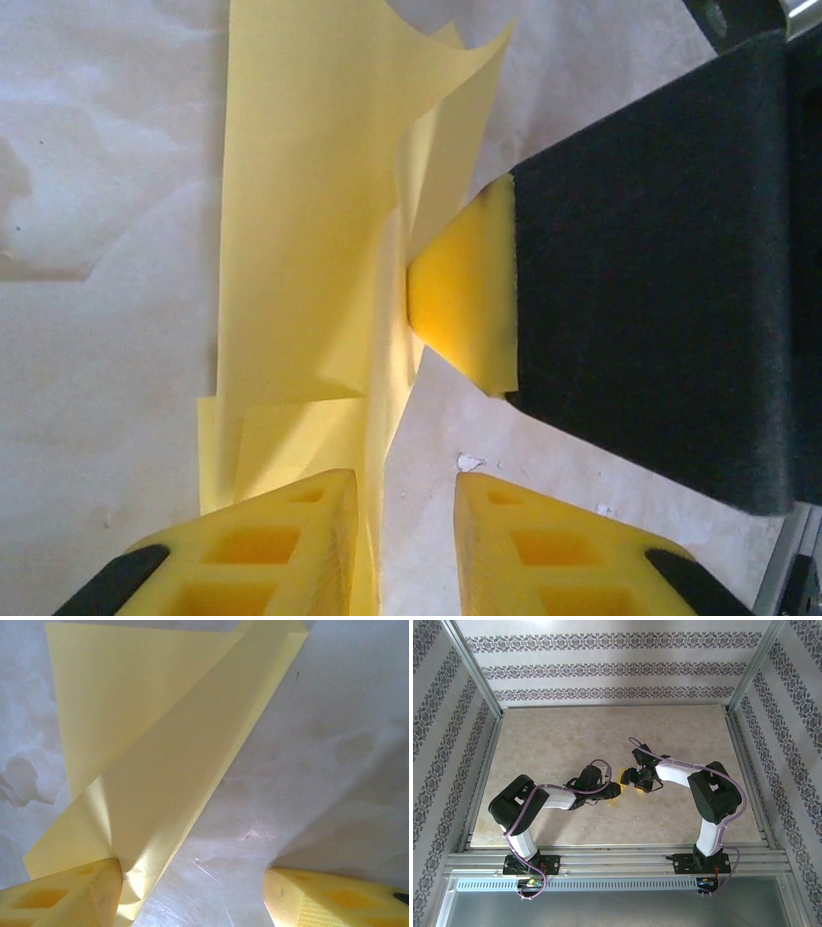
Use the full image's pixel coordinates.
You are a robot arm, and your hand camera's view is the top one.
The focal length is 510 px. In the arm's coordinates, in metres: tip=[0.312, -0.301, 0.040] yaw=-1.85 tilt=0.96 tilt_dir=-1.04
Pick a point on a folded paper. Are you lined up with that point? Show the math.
Folded paper: pixel (307, 192)
Going straight down, the gripper lands at: (327, 481)
Offset right in the picture ≈ -0.009 m
Offset up in the picture ≈ 0.064 m
Picture right, in the arm's axes = (cos(yaw), sin(yaw)) = (cos(-1.85), sin(-1.85)) = (-0.276, -0.961)
Picture up, in the arm's axes = (-sin(yaw), cos(yaw)) = (0.961, -0.276)
Move = offset right × picture right + offset up × picture up = -0.009 × (-0.276, -0.961) + 0.064 × (0.961, -0.276) = (0.064, -0.009) m
Goal = tip + move = (0.312, -0.301) + (0.064, -0.009) = (0.376, -0.310) m
Length of the move = √(0.064² + (-0.009)²) = 0.065 m
Lined up (within 0.02 m)? 0.065 ≥ 0.02, so no
